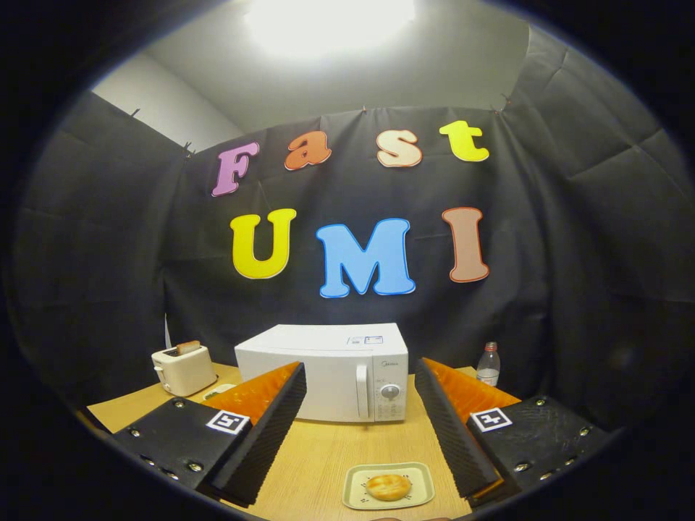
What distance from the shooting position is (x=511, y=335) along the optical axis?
0.638 metres

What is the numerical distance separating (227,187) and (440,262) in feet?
3.313

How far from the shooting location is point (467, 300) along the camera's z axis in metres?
0.720

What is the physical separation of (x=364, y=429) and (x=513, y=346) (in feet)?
1.945

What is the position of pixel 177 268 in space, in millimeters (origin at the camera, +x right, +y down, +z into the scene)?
(-839, 32, 950)

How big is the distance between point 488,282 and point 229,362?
43.19 inches

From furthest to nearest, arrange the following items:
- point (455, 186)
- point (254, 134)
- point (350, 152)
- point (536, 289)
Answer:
point (254, 134), point (350, 152), point (455, 186), point (536, 289)

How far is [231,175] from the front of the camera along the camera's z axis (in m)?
0.998

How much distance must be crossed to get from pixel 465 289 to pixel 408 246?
0.856ft

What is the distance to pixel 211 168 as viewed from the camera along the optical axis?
1.029 metres

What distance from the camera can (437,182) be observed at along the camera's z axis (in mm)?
804

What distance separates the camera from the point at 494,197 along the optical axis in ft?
2.430

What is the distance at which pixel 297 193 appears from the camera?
3.004 feet

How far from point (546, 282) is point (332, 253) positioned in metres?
0.776

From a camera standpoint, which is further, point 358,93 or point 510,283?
point 358,93

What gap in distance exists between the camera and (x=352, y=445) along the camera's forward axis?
35.6cm

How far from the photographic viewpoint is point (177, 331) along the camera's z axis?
35.85 inches

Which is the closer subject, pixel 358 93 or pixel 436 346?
pixel 436 346

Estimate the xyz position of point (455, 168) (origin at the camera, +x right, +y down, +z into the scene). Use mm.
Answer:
(413, -417, 796)

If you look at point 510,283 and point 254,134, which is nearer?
point 510,283

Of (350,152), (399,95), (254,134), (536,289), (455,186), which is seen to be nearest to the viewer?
(536,289)

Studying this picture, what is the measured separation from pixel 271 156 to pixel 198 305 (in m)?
0.847

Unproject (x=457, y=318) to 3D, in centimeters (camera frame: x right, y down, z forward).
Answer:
(37.0, 22.2, 72.0)
